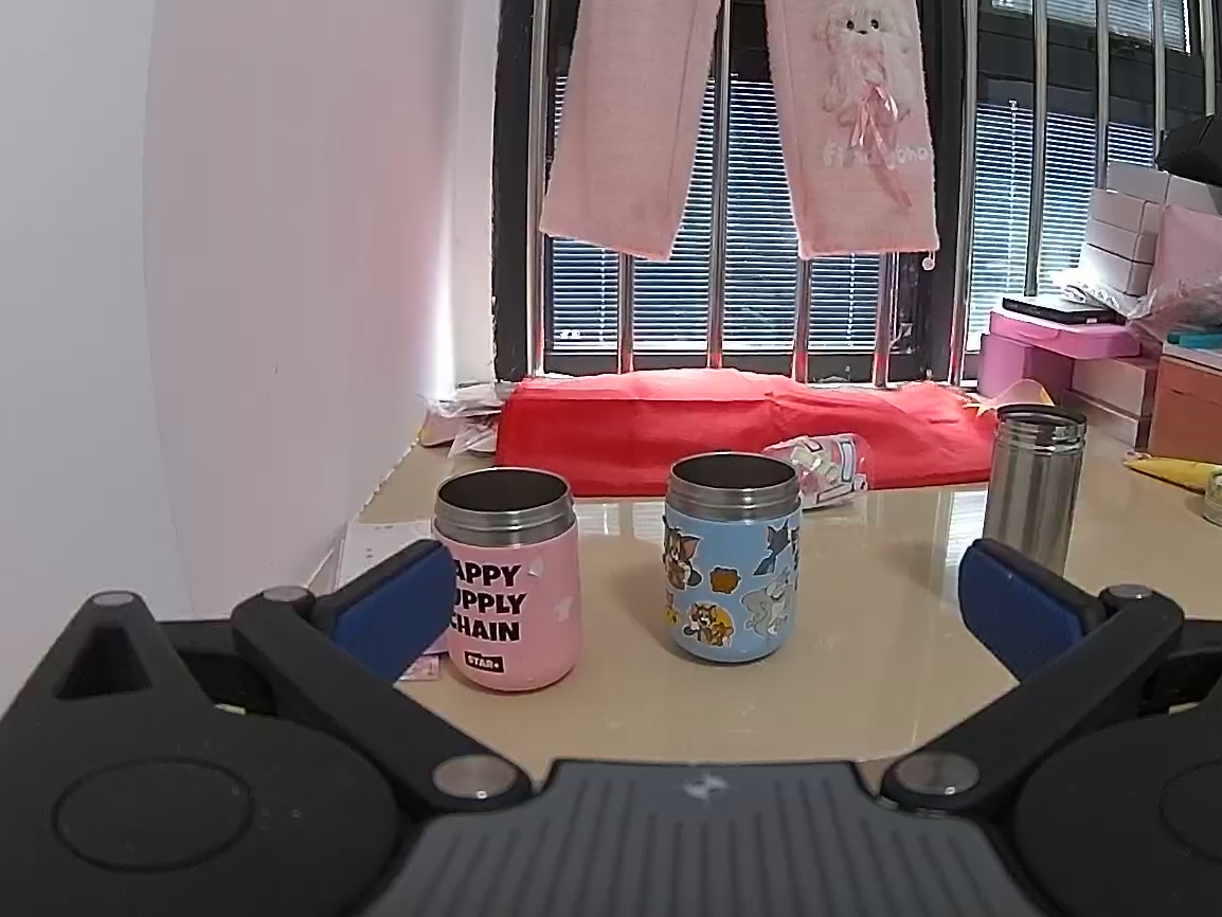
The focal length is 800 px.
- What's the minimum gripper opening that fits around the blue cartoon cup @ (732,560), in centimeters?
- Close to 7.9cm.
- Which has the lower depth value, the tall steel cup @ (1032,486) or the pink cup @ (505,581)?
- The pink cup is in front.
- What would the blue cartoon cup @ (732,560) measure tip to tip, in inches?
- Best guess, 5.2in.
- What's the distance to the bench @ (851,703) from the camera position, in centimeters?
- 41.2cm.
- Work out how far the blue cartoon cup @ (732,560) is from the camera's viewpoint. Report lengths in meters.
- Roughly 0.432m from the viewpoint.
